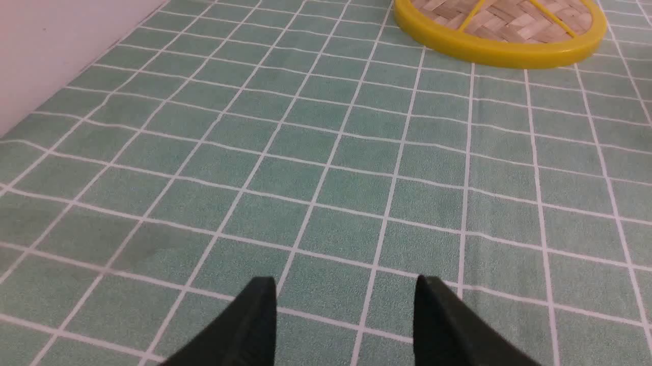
The z-distance from the camera to the spot at pixel (277, 30) is 46.7 centimetres.
Measured from the camera, the farther of the spot at pixel (304, 144) and the spot at pixel (594, 100) is the spot at pixel (594, 100).
From the camera's viewpoint, the farther of the spot at pixel (237, 332) and the spot at pixel (436, 211) is the spot at pixel (436, 211).
Relative to the camera, the spot at pixel (340, 171) sits at a depth of 31.4 centimetres.
The camera is separated from the spot at pixel (15, 239) by 25.9 centimetres.
The direct distance between the spot at pixel (237, 332) and the spot at pixel (304, 144) works out to 25.6 centimetres.
